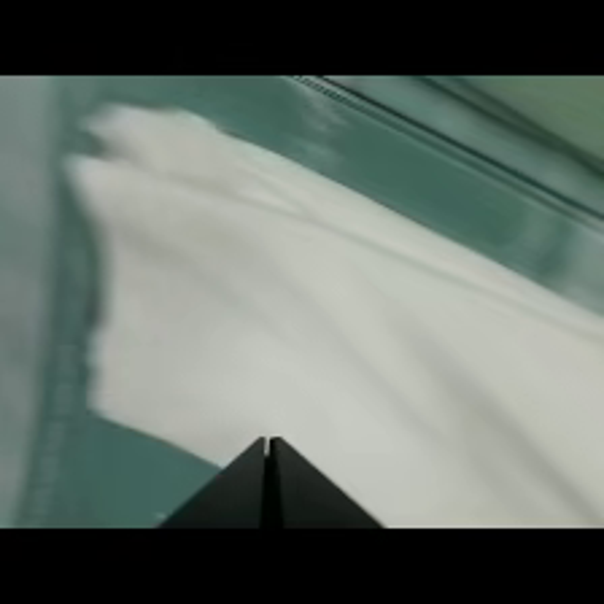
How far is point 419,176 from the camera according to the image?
1.150 ft

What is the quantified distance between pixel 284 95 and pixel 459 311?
162 millimetres

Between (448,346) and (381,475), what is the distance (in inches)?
3.75

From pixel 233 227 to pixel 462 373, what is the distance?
0.167m

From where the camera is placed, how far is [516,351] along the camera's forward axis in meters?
0.358

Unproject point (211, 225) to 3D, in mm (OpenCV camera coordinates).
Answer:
(-32, -71, 395)

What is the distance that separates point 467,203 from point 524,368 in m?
0.101

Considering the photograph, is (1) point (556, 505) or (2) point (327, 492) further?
(1) point (556, 505)

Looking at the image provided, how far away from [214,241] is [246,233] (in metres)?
0.022

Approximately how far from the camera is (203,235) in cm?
39.7

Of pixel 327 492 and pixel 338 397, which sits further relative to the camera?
pixel 338 397

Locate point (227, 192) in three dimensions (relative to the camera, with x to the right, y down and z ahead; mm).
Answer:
(-22, -89, 387)

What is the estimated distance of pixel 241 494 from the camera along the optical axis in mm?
149

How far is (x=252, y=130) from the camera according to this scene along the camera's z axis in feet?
1.218

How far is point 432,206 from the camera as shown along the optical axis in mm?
352

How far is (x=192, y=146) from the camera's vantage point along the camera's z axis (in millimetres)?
382

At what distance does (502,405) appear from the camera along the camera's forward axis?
368 millimetres

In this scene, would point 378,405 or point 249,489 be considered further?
point 378,405

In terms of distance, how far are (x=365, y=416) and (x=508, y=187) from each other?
16.0 cm

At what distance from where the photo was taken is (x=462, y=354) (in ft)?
1.208

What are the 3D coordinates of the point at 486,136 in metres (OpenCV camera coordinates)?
(0.121, -0.108, 0.335)
